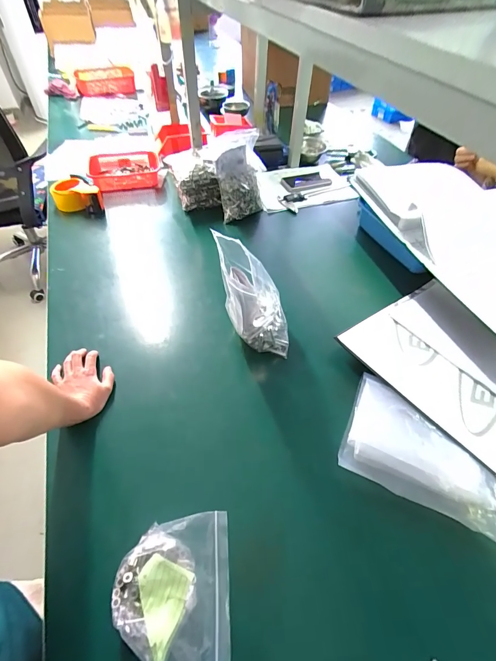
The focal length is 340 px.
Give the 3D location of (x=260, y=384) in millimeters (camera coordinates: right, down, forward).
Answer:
(23, 102, 640)

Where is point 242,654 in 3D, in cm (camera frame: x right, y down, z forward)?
(-0.7, 41.3, 42.9)

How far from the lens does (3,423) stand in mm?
297

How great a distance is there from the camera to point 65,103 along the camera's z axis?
5.143ft

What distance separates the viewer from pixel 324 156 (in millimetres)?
1174

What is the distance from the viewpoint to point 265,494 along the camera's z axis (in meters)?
0.52

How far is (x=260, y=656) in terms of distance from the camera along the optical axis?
0.43 metres

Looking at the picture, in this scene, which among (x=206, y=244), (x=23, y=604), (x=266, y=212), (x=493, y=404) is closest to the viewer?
(x=23, y=604)

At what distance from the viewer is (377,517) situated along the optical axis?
490 millimetres

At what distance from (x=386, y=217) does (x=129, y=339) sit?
25.81 inches

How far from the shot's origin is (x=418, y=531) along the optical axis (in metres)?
0.47

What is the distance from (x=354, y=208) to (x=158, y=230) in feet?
1.90

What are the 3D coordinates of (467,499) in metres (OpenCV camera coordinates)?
(0.311, 0.240, 0.475)

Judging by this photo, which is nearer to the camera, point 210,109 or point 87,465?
point 87,465

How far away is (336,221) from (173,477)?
31.70 inches

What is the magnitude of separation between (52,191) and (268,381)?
32.03 inches

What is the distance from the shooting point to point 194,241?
896mm

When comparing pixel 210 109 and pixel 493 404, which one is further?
pixel 210 109

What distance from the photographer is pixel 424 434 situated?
530mm

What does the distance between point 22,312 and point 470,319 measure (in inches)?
87.00

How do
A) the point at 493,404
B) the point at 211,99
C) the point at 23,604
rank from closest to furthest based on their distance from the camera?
the point at 23,604 → the point at 493,404 → the point at 211,99

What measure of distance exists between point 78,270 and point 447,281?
2.722 ft

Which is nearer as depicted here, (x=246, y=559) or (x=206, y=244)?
(x=246, y=559)
